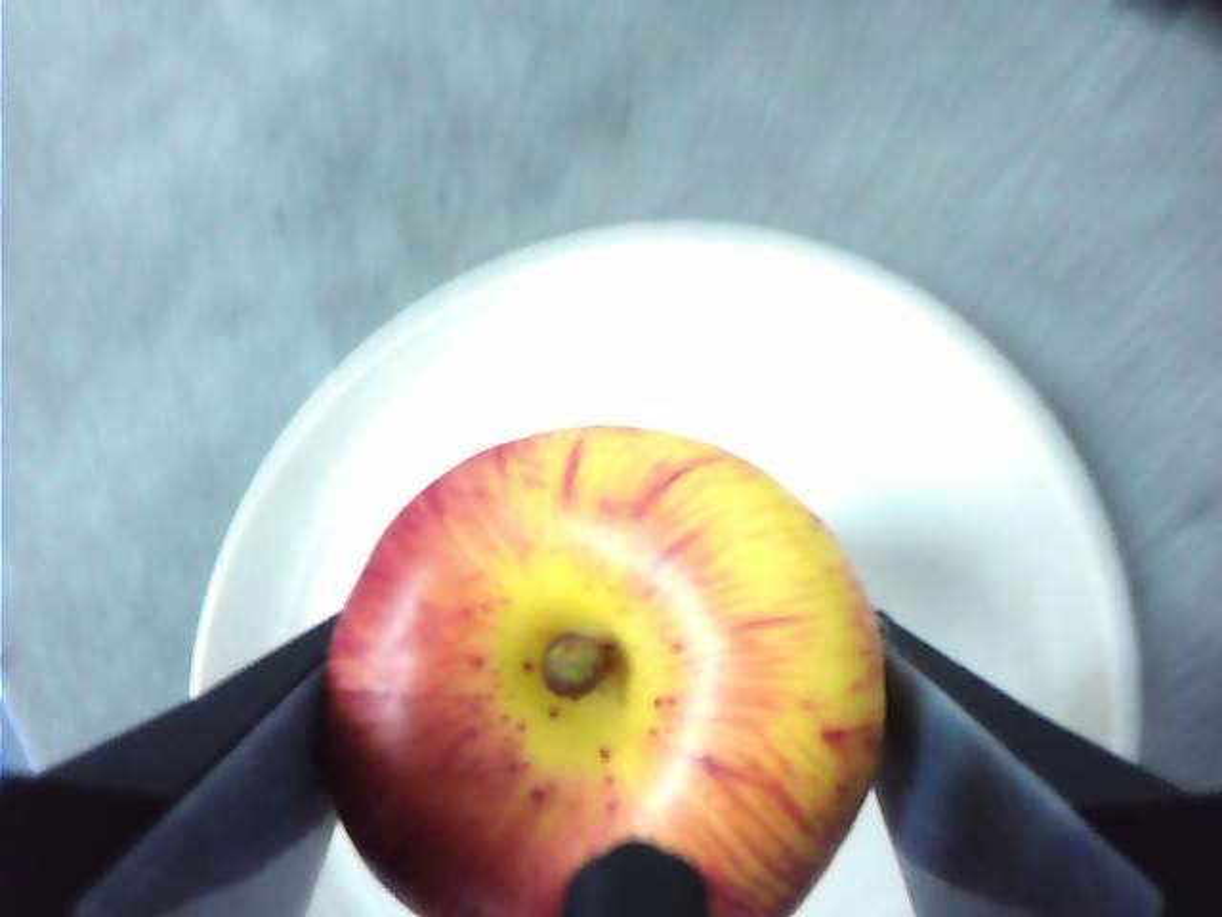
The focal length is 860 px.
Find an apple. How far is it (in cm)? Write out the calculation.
Position in the image: (604, 640)
Opposite edges: (327, 671), (881, 671)
Span in the image = 881 − 327 = 554 px
Real span ≈ 6.2 cm
Distance from the camera = focal length × real span ÷ span in the image = 860 × 6.2 ÷ 554 = 9.6 cm
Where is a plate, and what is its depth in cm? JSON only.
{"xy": [766, 344], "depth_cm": 22.5}
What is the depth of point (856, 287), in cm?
21.4
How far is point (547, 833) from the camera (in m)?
0.09
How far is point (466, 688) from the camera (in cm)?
9.0
